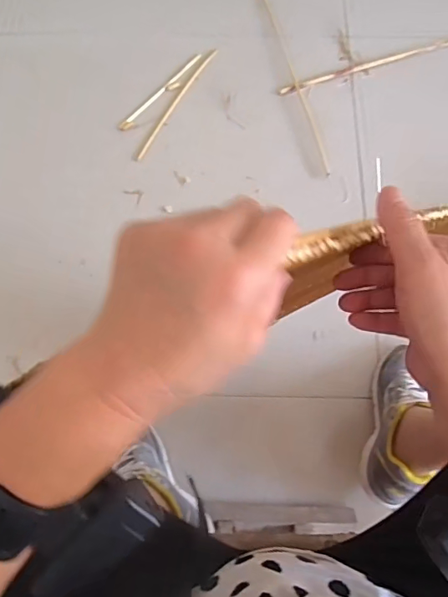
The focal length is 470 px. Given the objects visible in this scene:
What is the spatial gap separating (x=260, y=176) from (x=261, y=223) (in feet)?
2.313

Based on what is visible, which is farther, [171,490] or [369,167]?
[369,167]

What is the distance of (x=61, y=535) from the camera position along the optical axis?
0.247m

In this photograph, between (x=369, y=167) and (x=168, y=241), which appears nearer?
(x=168, y=241)

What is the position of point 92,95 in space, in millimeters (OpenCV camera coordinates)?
(-259, -399, 922)

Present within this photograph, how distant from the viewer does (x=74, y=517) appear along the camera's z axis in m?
0.247

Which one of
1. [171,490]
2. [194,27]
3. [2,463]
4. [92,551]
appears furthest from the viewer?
[194,27]

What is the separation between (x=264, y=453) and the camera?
3.373ft

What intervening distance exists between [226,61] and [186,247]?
921mm

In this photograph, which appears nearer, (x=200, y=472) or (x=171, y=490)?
(x=171, y=490)

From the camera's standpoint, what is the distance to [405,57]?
3.295 feet

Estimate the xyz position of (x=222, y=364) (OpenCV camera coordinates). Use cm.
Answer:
(-0.1, 3.1, 21.8)

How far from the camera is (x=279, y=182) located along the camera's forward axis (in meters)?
0.894

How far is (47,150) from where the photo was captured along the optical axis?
2.993 ft

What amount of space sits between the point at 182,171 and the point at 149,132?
0.116 m

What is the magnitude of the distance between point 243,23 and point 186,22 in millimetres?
125

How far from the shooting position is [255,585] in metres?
0.351

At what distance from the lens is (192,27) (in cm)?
101.3

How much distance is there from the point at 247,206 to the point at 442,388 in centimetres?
14.5

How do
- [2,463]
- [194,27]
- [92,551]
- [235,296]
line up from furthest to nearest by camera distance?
[194,27], [92,551], [2,463], [235,296]

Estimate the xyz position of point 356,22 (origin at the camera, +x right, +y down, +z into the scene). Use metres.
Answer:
(0.304, -0.632, 1.075)

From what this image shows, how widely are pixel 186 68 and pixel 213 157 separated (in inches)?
8.64

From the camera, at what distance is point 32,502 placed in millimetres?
225
